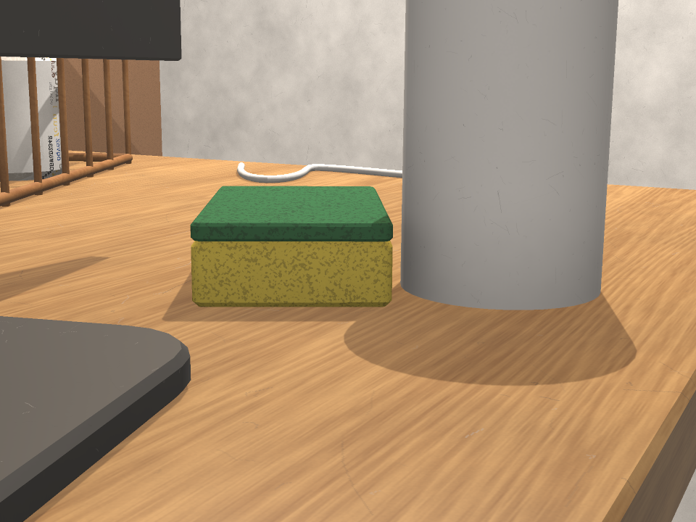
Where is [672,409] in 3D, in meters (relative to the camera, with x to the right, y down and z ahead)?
(0.075, 0.035, 0.221)

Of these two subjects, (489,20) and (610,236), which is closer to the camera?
(489,20)

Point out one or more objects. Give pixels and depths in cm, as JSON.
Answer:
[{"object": "mug", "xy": [506, 151], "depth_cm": 30.1}]

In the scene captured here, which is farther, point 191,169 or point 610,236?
point 191,169

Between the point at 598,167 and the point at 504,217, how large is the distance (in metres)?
0.038

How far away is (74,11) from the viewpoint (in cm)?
32.4

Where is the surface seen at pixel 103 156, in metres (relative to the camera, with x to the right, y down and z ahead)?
(-0.199, -0.084, 0.774)

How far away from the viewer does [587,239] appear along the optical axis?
0.317 meters

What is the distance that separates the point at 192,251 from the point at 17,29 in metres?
0.086

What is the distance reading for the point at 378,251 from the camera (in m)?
0.308

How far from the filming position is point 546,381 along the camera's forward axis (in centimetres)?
24.0

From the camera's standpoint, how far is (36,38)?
0.303 meters

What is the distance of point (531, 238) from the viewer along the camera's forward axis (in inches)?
12.08

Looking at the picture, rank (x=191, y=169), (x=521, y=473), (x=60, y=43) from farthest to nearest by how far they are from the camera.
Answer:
1. (x=191, y=169)
2. (x=60, y=43)
3. (x=521, y=473)

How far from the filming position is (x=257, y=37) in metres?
1.145

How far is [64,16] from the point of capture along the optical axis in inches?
12.52

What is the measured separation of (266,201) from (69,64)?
5.436 ft

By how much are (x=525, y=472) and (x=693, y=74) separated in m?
0.821
